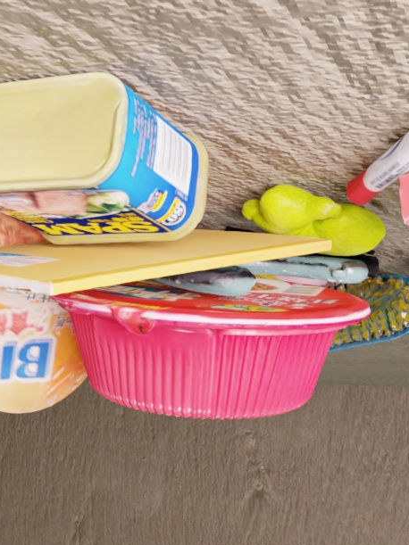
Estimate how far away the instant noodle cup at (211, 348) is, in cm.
49.2
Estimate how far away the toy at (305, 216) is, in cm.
52.4
